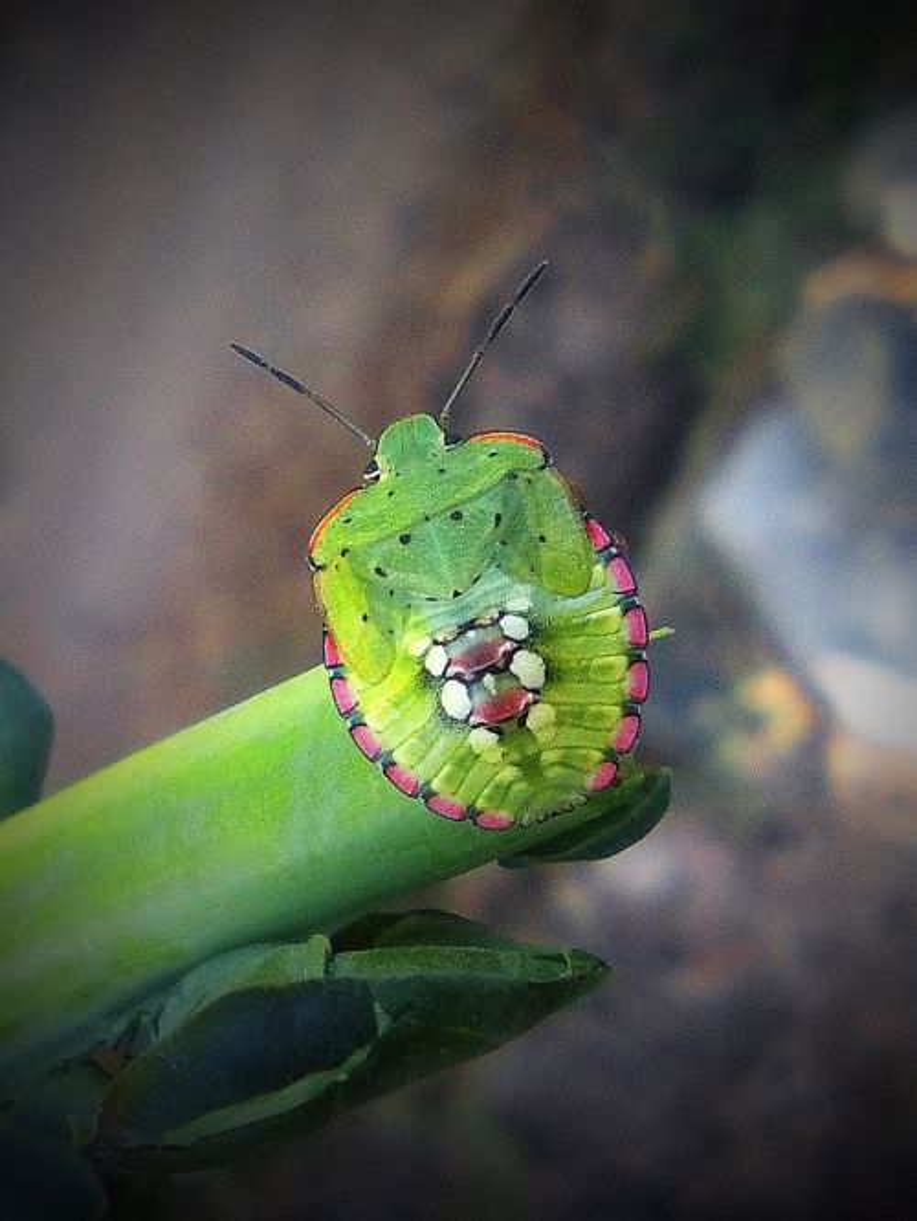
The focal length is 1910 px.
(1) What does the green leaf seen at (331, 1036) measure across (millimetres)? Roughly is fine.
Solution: 4 mm
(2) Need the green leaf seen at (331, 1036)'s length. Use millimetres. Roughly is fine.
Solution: 14 mm
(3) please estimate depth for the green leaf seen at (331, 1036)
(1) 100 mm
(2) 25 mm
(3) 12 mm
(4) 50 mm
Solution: 4
